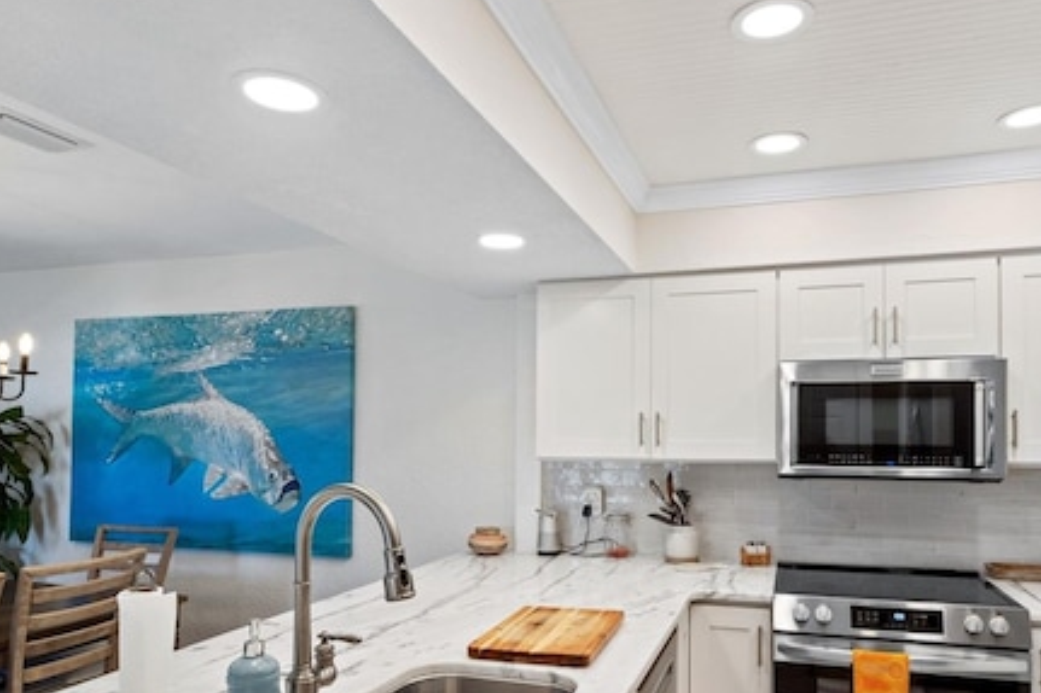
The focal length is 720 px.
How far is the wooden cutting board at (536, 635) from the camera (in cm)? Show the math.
Edge pixels: (473, 639), (606, 646)
True span ≈ 33.6 cm
Apparent span = √((606 - 473)² + (646 - 639)²) = 133 px
Depth = focal length · true span / apparent span = 720 · 33.6 / 133 = 181.9 cm
